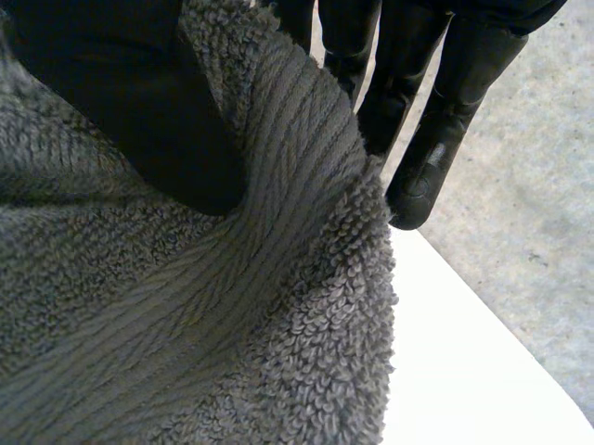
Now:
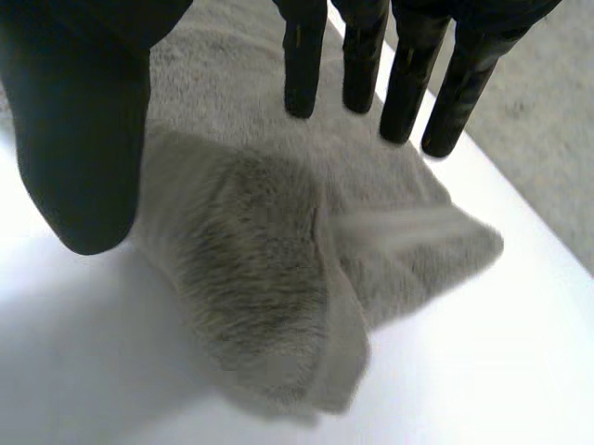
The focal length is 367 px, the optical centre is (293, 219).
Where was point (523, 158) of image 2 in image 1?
[435, 219]
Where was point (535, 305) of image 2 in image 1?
[456, 357]
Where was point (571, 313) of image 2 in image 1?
[485, 358]
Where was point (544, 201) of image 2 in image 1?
[455, 255]
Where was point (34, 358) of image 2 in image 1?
out of view
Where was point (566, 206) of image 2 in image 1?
[472, 258]
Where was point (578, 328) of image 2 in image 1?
[492, 371]
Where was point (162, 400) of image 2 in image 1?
out of view
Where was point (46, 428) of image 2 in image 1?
out of view
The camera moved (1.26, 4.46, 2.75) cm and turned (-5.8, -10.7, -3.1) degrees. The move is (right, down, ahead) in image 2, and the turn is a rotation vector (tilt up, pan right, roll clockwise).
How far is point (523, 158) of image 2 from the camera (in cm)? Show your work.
In image 1: (435, 219)
Lens distortion: small
With the camera's turn undone = (435, 219) rotated by (5.8, 10.7, 3.1) degrees = (523, 190)
Shift in y = 190 − 158 = 32 px
Pixels from centre = 190 − 219 = -29 px
Depth = (focal length × move down − pixels from centre × move ahead) ÷ shift = (367 × 4.46 − (-29) × 2.75) ÷ 32 = (1636.82 − (-79.75)) ÷ 32 = 1716.57 ÷ 32 = 53.6 cm
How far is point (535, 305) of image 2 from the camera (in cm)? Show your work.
In image 1: (456, 357)
Lens distortion: small
With the camera's turn undone = (456, 357) rotated by (5.8, 10.7, 3.1) degrees = (531, 339)
Shift in y = 339 − 305 = 34 px
Pixels from centre = 339 − 219 = 120 px
Depth = (focal length × move down − pixels from centre × move ahead) ÷ shift = (367 × 4.46 − 120 × 2.75) ÷ 34 = (1636.82 − 330) ÷ 34 = 1306.82 ÷ 34 = 38.4 cm
